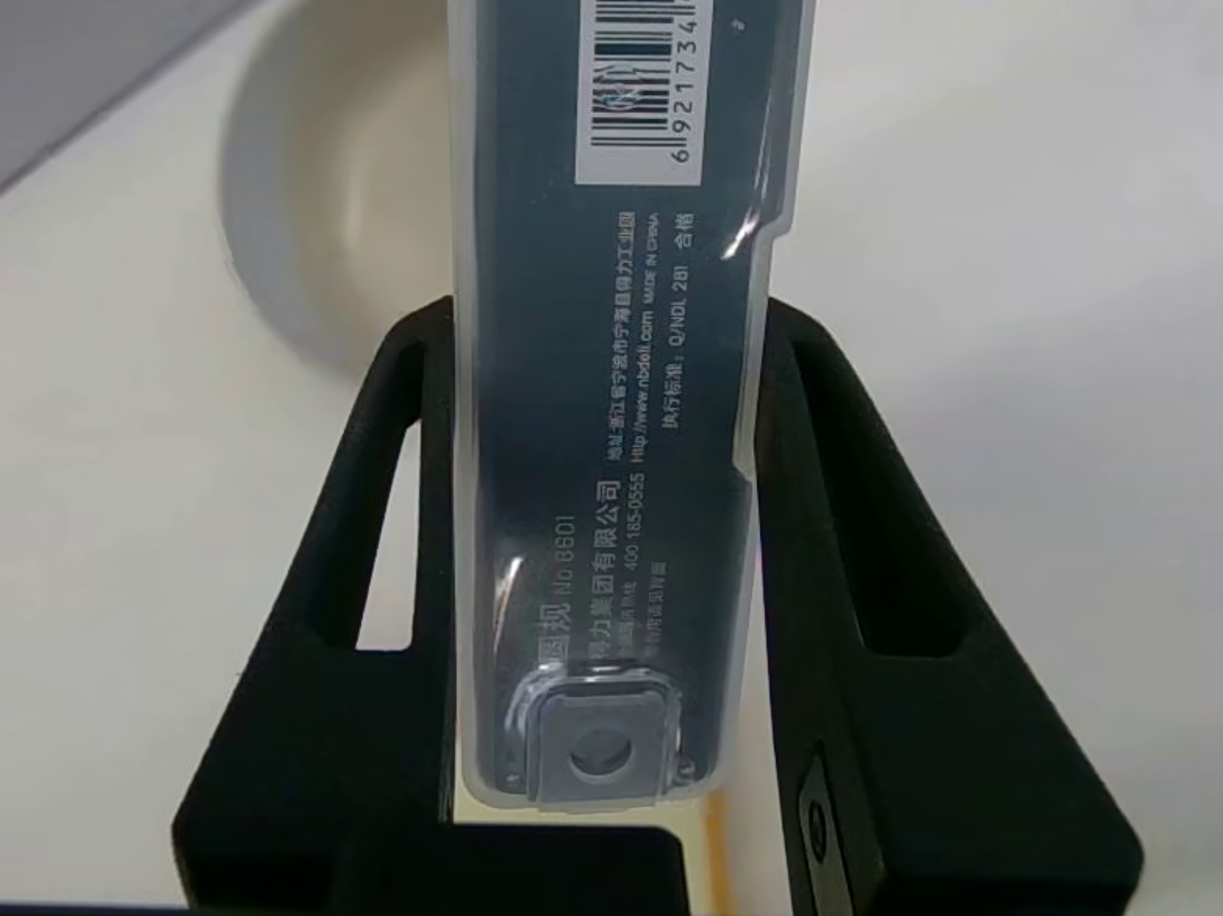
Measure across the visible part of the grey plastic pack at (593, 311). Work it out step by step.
Actual size: about 3.6 cm
Opposite edges: (453, 310), (767, 314)
Size in the image = sqrt((767 - 453)^2 + (314 - 310)^2) = 314 px
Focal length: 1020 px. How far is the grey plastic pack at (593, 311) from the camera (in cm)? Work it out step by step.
Distance = focal length * actual size / size in the image = 1020 * 3.6 / 314 = 11.7 cm
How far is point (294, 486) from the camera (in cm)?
34.8
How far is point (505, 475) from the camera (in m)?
0.123
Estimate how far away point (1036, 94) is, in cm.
26.5
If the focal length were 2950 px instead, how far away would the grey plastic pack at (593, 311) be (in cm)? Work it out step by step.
Distance = focal length * actual size / size in the image = 2950 * 3.6 / 314 = 33.8 cm
